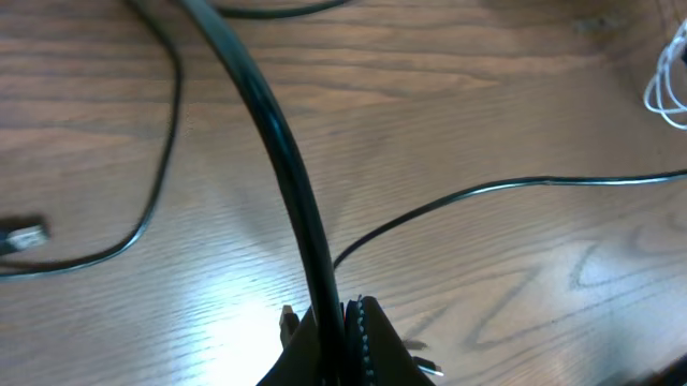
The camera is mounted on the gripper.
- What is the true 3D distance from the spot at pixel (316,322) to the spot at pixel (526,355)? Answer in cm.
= 35.4
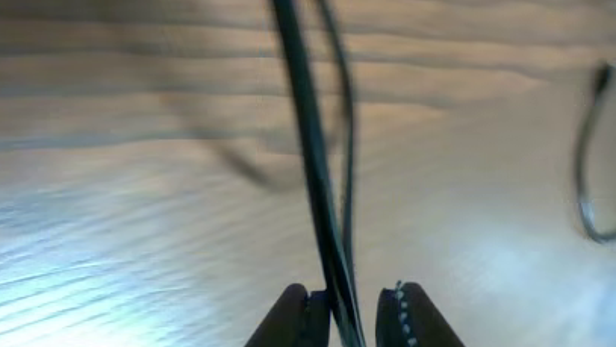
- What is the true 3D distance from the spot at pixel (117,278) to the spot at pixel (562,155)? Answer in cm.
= 28.4
